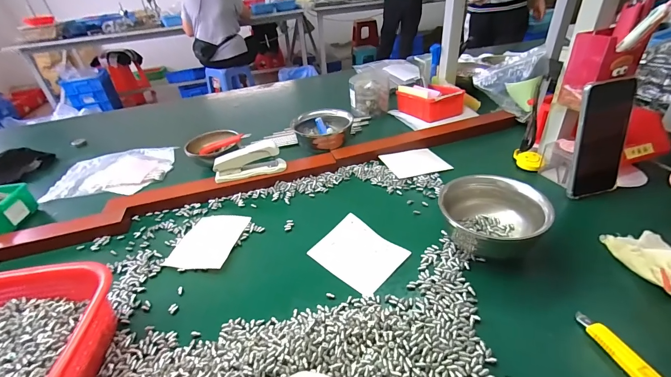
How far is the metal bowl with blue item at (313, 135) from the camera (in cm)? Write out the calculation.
Edges: (290, 126), (353, 121)
Real span across the line of sight ≈ 13.1 cm
Apparent span = √((353 − 290)² + (126 − 121)²) = 63 px
Focal length ≈ 320 px
Depth = focal length × real span ÷ apparent span = 320 × 13.1 ÷ 63 = 66.5 cm
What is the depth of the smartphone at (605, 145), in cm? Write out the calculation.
Edges: (611, 79), (589, 195)
Real span across the line of sight ≈ 16.6 cm
Apparent span = √((611 − 589)² + (195 − 79)²) = 118 px
Depth = focal length × real span ÷ apparent span = 320 × 16.6 ÷ 118 = 45.0 cm
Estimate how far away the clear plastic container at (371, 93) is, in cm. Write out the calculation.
Edges: (369, 69), (369, 116)
Real span across the line of sight ≈ 11.7 cm
Apparent span = 116 − 69 = 47 px
Depth = focal length × real span ÷ apparent span = 320 × 11.7 ÷ 47 = 79.7 cm
